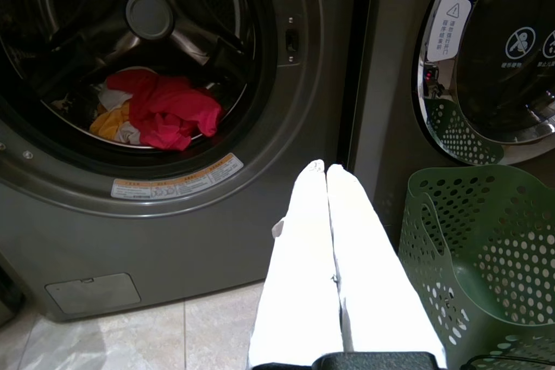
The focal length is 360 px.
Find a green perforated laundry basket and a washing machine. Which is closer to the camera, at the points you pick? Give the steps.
Green perforated laundry basket: pixel (528, 289), depth ≈ 73.7 cm
Washing machine: pixel (494, 75), depth ≈ 63.8 cm
Depths: 63.8 < 73.7
Closer: washing machine
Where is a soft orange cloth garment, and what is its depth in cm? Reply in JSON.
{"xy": [110, 120], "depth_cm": 72.3}
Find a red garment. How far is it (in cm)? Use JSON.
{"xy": [173, 109], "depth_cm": 69.1}
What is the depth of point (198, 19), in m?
0.969
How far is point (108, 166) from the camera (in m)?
0.615
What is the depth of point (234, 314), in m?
0.823
